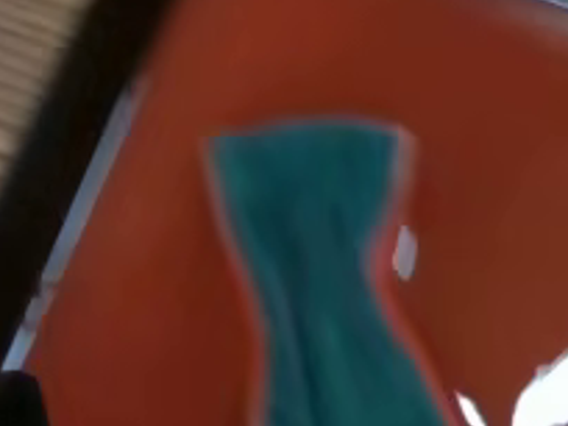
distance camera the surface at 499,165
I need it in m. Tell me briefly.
Roughly 0.255 m.
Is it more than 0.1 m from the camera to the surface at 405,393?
Yep
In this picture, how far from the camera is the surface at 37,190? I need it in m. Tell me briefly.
0.245 m.
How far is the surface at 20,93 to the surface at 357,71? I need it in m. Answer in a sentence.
That's roughly 0.095 m.
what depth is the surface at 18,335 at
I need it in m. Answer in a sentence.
The surface at 18,335 sits about 0.258 m away.
